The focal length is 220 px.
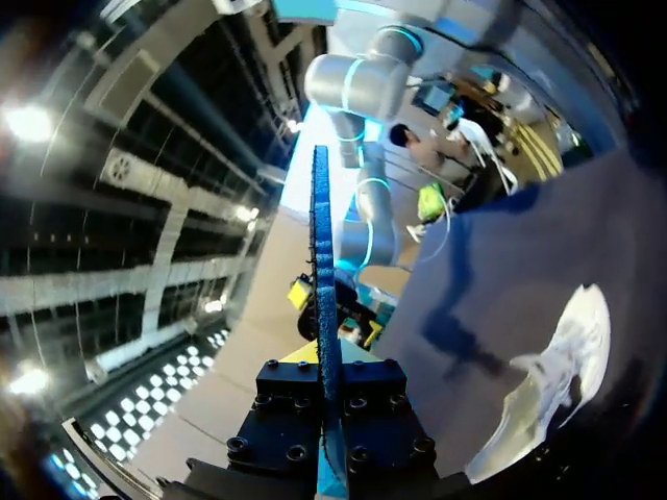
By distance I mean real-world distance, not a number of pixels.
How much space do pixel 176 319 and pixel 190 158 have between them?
13.183 feet

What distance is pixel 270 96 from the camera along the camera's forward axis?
4.344 metres

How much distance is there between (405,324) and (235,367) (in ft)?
7.170

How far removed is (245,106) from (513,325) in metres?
5.571

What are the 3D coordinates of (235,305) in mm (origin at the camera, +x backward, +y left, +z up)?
(-6224, 2974, -1555)

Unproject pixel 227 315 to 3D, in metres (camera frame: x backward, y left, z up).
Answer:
(-6.184, 3.245, -1.871)

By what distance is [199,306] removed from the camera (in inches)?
214.96

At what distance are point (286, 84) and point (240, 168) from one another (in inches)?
105.41

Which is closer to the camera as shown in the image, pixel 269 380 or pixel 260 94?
pixel 269 380

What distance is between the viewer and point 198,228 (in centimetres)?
442.6

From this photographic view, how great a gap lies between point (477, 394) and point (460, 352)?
0.137 metres

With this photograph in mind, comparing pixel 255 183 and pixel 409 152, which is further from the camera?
pixel 255 183

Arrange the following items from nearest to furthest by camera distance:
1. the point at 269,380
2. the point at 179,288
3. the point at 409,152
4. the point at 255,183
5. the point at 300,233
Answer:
the point at 269,380 < the point at 409,152 < the point at 300,233 < the point at 179,288 < the point at 255,183

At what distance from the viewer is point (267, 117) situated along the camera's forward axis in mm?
4731

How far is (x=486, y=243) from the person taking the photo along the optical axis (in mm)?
503

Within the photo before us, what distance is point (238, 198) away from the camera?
5265mm

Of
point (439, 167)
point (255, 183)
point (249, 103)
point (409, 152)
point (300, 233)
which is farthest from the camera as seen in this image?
point (255, 183)

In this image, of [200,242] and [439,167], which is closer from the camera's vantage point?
[439,167]

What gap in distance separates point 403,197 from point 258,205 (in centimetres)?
487.1

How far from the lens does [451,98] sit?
168.2 cm

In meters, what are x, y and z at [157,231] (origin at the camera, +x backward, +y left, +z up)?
(-3.368, 3.449, 0.468)

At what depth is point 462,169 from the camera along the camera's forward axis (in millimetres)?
1548

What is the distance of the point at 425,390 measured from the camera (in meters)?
0.466
